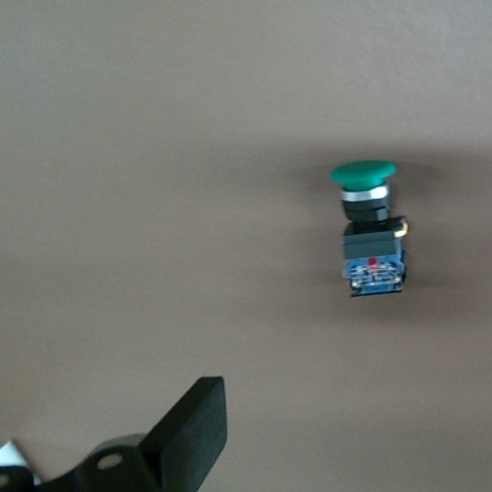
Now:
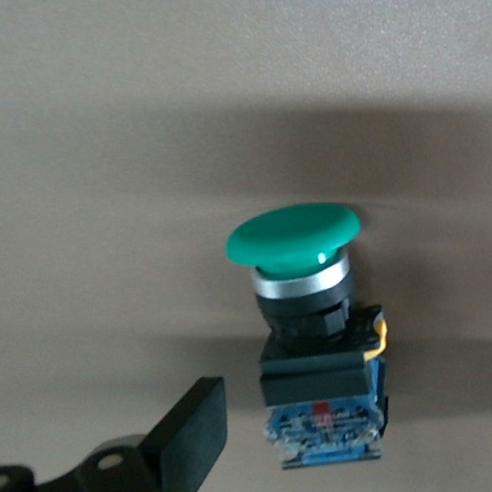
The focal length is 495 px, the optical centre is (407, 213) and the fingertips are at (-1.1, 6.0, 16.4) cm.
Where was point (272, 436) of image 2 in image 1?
[346, 277]
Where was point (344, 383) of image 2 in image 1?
[384, 246]
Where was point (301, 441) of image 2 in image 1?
[361, 280]
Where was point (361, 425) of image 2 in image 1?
[392, 272]
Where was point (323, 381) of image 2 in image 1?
[373, 245]
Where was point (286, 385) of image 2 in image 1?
[355, 247]
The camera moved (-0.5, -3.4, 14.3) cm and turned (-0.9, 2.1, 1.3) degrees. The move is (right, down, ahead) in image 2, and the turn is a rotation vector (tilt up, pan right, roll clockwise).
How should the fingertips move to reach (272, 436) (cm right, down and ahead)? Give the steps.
In image 1: (346, 277)
Lens distortion: small
Corrected for the turn = (346, 277) rotated by (0.9, -2.1, -1.3) degrees = (329, 271)
Disparity in y = 271 - 436 = -165 px
Pixels from centre = 271 - 213 = 58 px
Depth = (focal length · move down - pixels from centre · move ahead) / disparity = (495 · (-3.4) - 58 · 14.3) / (-165) = (-1683 - 829.4) / (-165) = -2512.4 / (-165) = 15.2 cm
Right of the camera = (x - centre x) · depth / focal length = (272 - 407) · 15.2 / 495 = -4.1 cm
Down from the camera = (y - centre y) · depth / focal length = (436 - 213) · 15.2 / 495 = 6.8 cm
Offset = (right, down, depth) - fingertips = (-4.1, 6.8, 15.2) - (-1.1, 6.0, 16.4) = (-3.0, 0.8, -1.2) cm
Between the fingers? maybe
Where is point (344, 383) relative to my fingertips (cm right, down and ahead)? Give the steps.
In image 1: (384, 246)
Lens distortion: small
Corrected for the turn = (384, 246) rotated by (0.9, -2.1, -1.3) degrees = (366, 239)
Disparity in y = 239 - 383 = -144 px
Pixels from centre = 239 - 213 = 26 px
Depth = (focal length · move down - pixels from centre · move ahead) / disparity = (495 · (-3.4) - 26 · 14.3) / (-144) = (-1683 - 371.8) / (-144) = -2054.8 / (-144) = 14.3 cm
Right of the camera = (x - centre x) · depth / focal length = (344 - 407) · 14.3 / 495 = -1.8 cm
Down from the camera = (y - centre y) · depth / focal length = (383 - 213) · 14.3 / 495 = 4.9 cm
Offset = (right, down, depth) - fingertips = (-1.8, 4.9, 14.3) - (-1.1, 6.0, 16.4) = (-0.7, -1.1, -2.1) cm
Between the fingers? maybe
